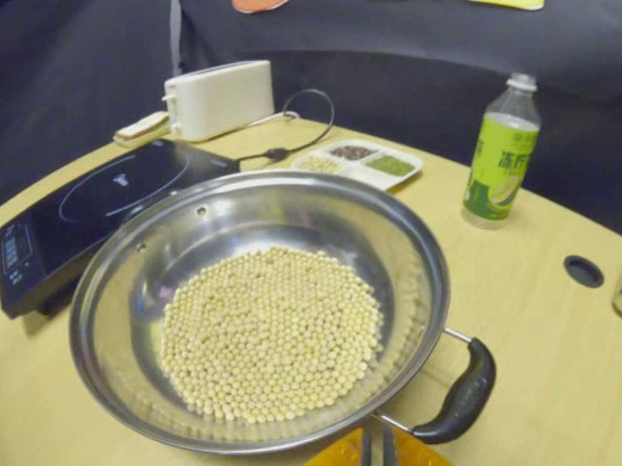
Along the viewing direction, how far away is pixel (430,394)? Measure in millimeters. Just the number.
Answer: 216
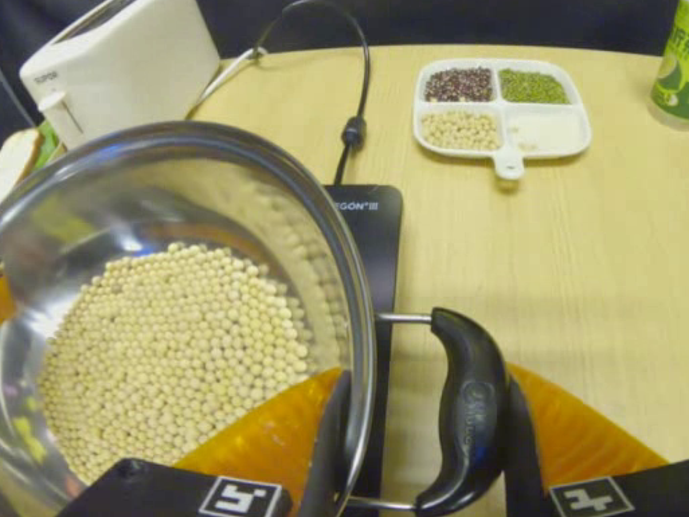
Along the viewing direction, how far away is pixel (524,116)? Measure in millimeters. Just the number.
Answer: 339
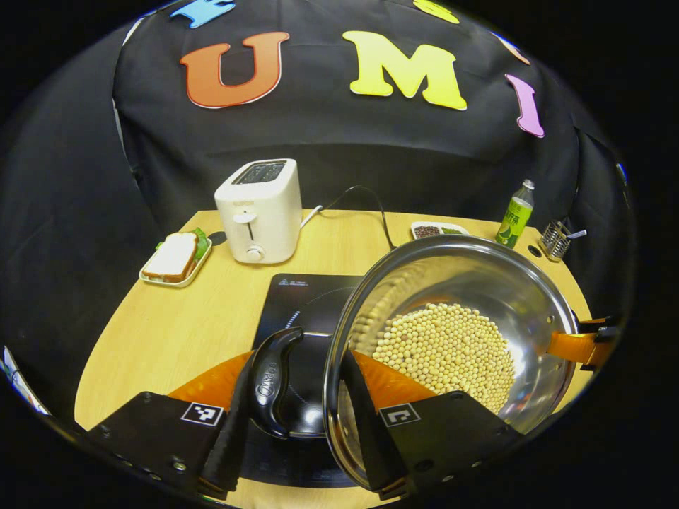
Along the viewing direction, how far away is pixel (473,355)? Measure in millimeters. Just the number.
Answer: 178
